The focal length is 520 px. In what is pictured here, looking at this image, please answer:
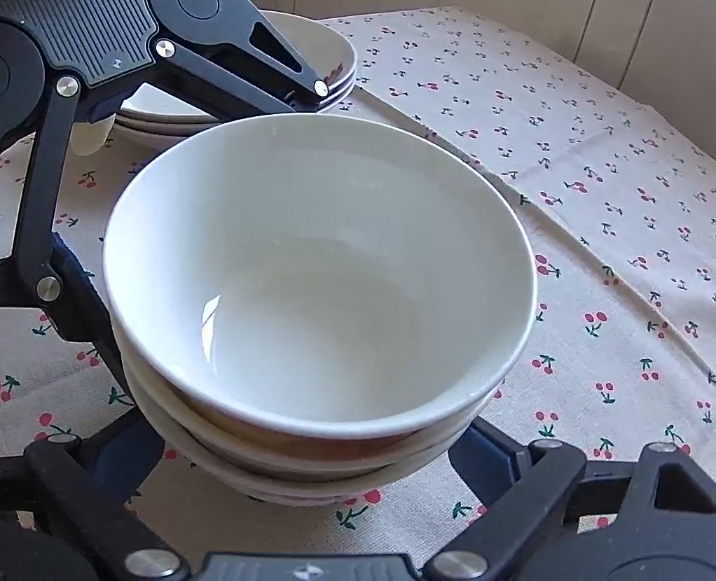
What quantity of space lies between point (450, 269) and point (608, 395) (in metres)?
0.129

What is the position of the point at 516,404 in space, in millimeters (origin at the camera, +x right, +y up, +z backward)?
(68, -48, -210)

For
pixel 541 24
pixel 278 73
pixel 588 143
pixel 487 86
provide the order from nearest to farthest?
pixel 278 73 < pixel 588 143 < pixel 487 86 < pixel 541 24

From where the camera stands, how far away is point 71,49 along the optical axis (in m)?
0.134

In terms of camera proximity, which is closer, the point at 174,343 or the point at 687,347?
the point at 174,343

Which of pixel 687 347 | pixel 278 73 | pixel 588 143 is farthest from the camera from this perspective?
pixel 588 143

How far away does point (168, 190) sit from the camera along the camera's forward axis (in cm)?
13.0

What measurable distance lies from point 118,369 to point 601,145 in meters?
0.395

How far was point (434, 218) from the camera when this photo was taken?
150 mm

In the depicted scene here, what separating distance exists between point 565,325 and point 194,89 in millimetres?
198

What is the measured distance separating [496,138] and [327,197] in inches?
9.78

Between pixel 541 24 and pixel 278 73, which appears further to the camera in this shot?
pixel 541 24

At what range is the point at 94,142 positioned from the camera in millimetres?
179

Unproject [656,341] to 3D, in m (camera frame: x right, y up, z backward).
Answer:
(0.160, -0.026, -0.246)

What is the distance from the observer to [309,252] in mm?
158

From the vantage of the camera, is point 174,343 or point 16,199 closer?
point 174,343

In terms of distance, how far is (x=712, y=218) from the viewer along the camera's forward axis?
34.9 cm

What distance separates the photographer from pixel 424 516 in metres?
0.172

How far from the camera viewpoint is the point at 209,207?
0.141 m

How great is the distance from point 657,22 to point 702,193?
1.303 feet

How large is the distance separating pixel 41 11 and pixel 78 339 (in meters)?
0.106

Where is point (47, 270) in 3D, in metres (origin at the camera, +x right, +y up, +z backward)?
(-0.087, 0.006, -0.129)

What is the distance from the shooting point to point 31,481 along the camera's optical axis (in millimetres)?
74
